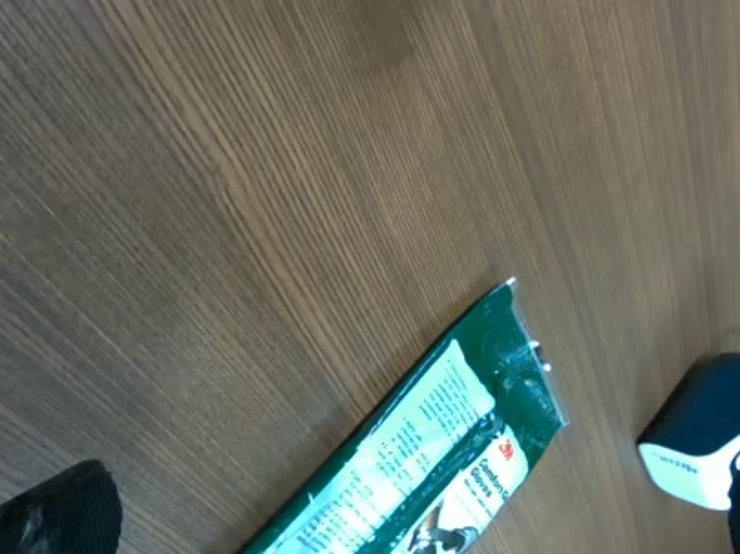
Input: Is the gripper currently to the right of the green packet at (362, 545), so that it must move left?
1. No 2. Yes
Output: 2
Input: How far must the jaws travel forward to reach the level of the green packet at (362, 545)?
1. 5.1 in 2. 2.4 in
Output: 1
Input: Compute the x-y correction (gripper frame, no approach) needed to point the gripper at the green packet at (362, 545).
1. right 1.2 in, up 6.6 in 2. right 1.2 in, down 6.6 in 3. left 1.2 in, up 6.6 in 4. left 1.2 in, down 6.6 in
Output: 4
